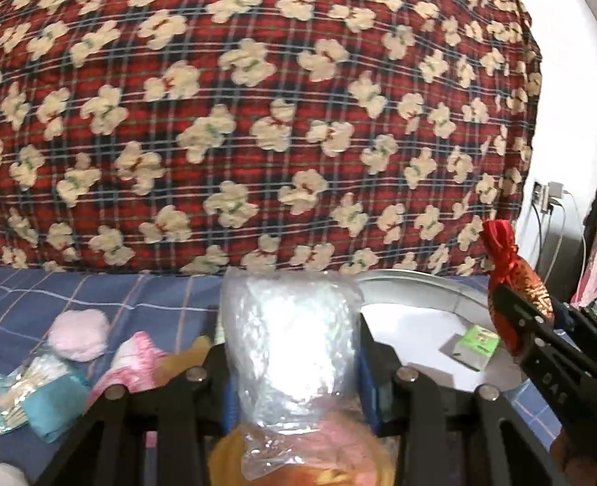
> Which is closer to where the photo was taken from, pixel (485, 207) or pixel (63, 282)?
Pixel (63, 282).
> How far from pixel (485, 207) is pixel (391, 57)?
Roughly 0.417 metres.
> Pixel (402, 397) — depth?
Roughly 0.070 metres.
> Compute the norm of the vector from pixel (63, 282) to pixel (117, 256).
Roughly 0.107 metres.
